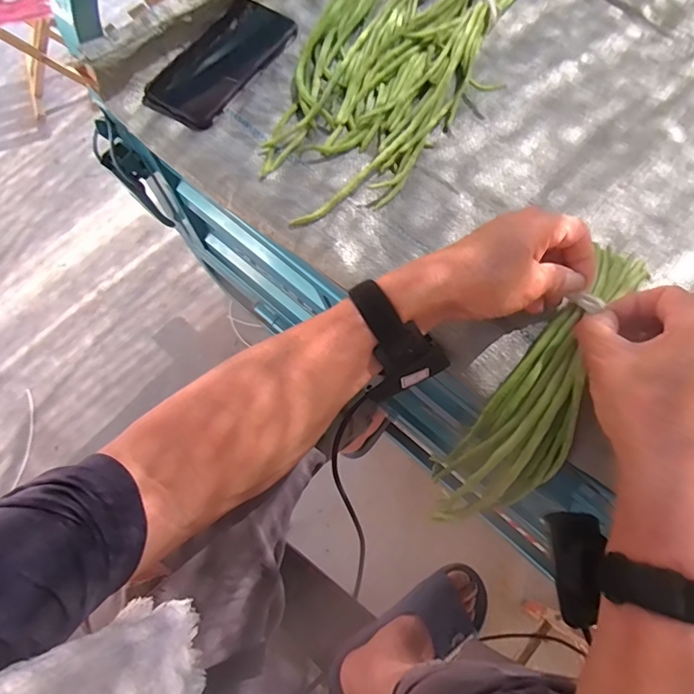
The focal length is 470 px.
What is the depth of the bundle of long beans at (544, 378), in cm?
39.3
